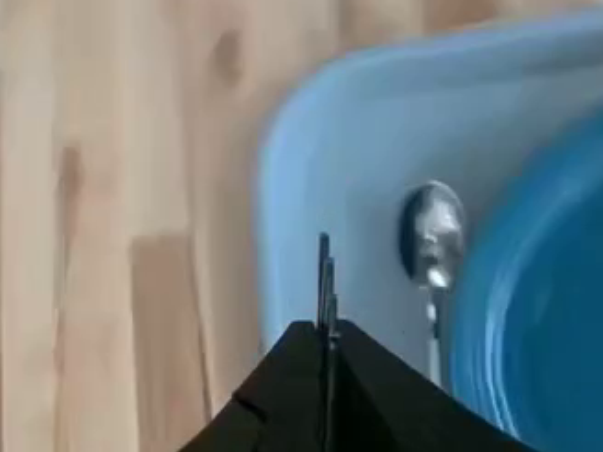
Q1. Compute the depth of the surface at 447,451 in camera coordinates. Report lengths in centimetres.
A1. 6.2

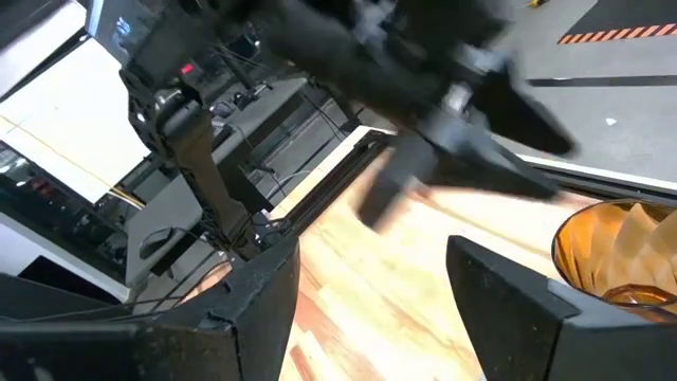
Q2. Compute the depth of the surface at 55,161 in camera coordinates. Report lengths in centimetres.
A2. 257.1

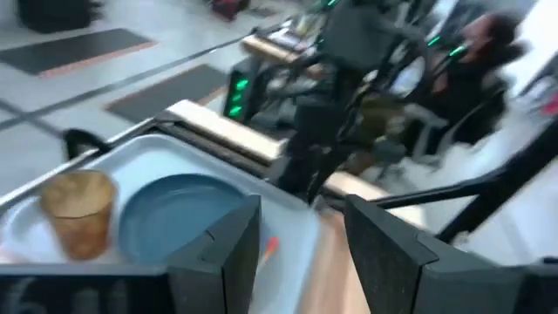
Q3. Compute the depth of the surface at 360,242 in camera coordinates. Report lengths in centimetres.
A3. 9.0

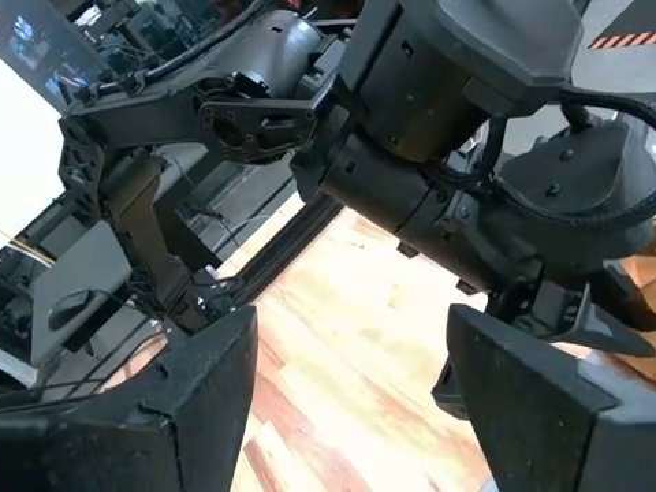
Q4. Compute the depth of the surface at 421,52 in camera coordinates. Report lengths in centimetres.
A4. 16.1

